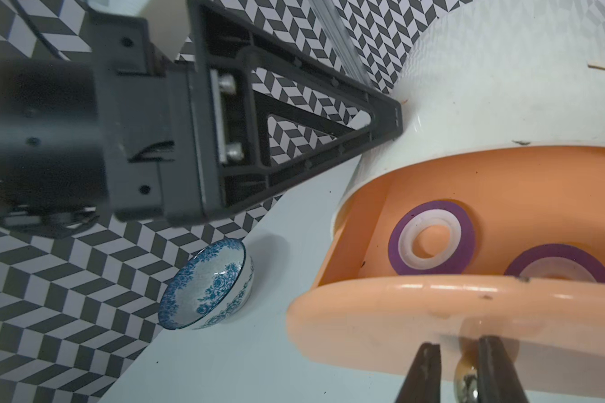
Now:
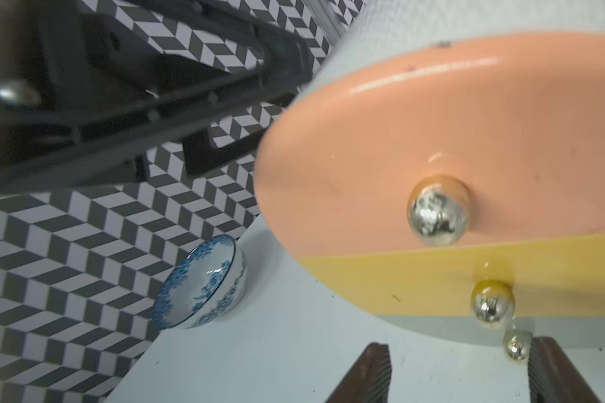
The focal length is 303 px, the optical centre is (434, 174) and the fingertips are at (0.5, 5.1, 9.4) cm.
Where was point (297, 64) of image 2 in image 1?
[394, 123]
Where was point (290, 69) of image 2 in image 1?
[390, 126]
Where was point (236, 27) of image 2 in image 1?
[354, 94]
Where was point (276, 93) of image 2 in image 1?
[378, 143]
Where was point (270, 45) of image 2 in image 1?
[378, 109]
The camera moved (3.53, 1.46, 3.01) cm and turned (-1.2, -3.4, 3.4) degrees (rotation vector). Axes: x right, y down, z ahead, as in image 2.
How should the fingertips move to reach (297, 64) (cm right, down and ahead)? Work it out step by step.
Same point in image 1: (394, 123)
Lens distortion: small
Corrected for the turn = (394, 123) rotated by (1.2, 3.4, -3.4) degrees = (409, 119)
Disparity in x = 409 − 297 = 112 px
Pixels from centre = 409 − 434 = -25 px
Depth = (focal length × move right − pixels from centre × move ahead) / disparity = (303 × 3.53 − (-25) × 3.01) / 112 = (1069.59 − (-75.25)) / 112 = 1144.84 / 112 = 10.2 cm
Right of the camera ≈ -4.7 cm
Down from the camera ≈ -3.5 cm
From the fingertips = (right, down, depth) − fingertips = (-4.7, -3.5, 10.2) − (0.5, 5.1, 9.4) = (-5.2, -8.6, 0.8) cm
Between the fingers? no
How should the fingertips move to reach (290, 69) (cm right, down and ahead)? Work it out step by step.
Same point in image 1: (390, 126)
Lens distortion: small
Corrected for the turn = (390, 126) rotated by (1.2, 3.4, -3.4) degrees = (405, 122)
Disparity in x = 405 − 290 = 115 px
Pixels from centre = 405 − 434 = -29 px
Depth = (focal length × move right − pixels from centre × move ahead) / disparity = (303 × 3.53 − (-29) × 3.01) / 115 = (1069.59 − (-87.29)) / 115 = 1156.88 / 115 = 10.1 cm
Right of the camera ≈ -4.8 cm
Down from the camera ≈ -3.3 cm
From the fingertips = (right, down, depth) − fingertips = (-4.8, -3.3, 10.1) − (0.5, 5.1, 9.4) = (-5.3, -8.4, 0.7) cm
Between the fingers? no
